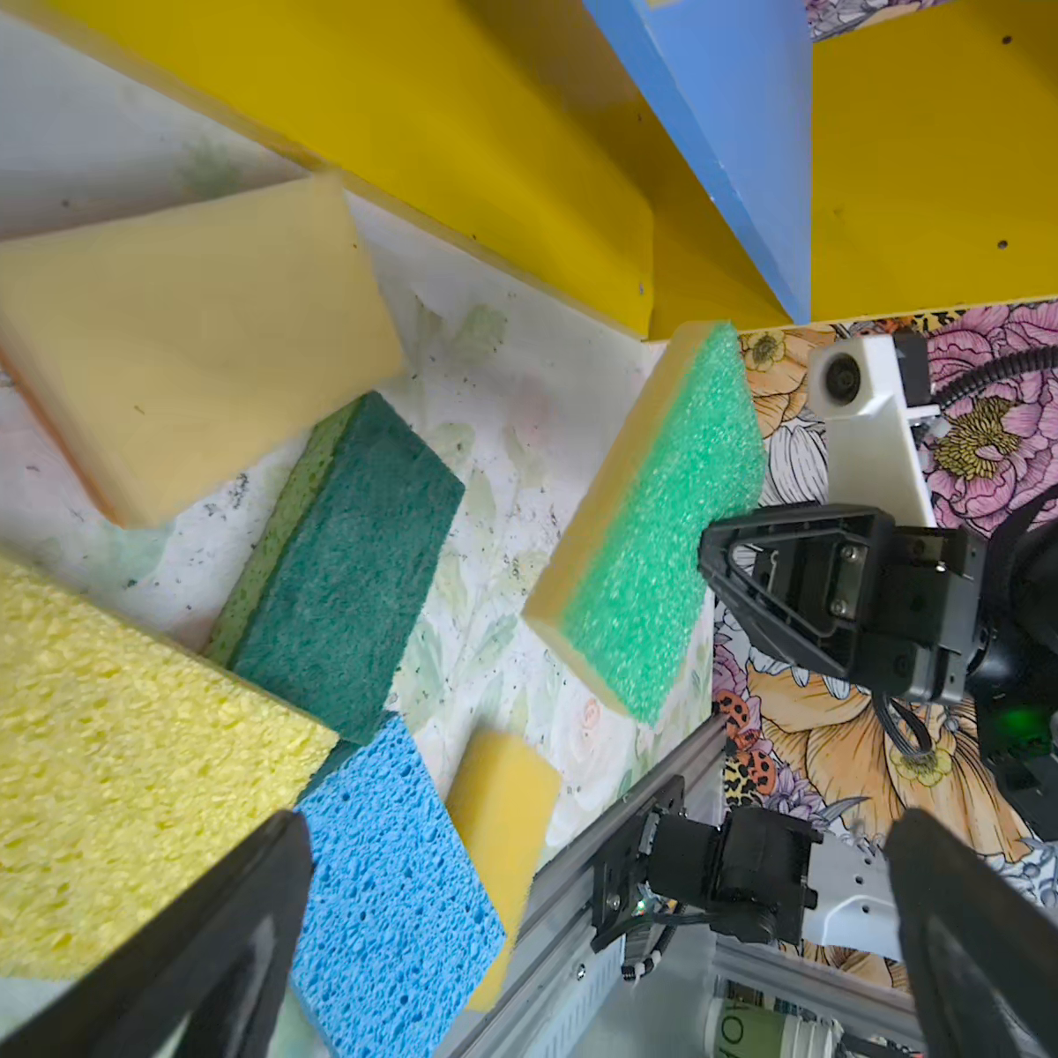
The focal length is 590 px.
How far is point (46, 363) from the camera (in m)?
0.144
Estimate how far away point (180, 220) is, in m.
0.171
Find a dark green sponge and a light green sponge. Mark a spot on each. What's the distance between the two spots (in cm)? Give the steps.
Dark green sponge: pixel (333, 585), depth ≈ 22.1 cm
Light green sponge: pixel (615, 600), depth ≈ 16.9 cm
Difference in the image plane ≈ 10.4 cm
Depth difference = 22.1 − 16.9 = 5.2 cm
Straight-line distance = √(difference in the image plane² + depth difference²) = √(10.4² + 5.2²) = 11.6 cm
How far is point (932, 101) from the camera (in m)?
0.425
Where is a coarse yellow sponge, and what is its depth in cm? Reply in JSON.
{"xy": [27, 765], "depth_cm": 13.9}
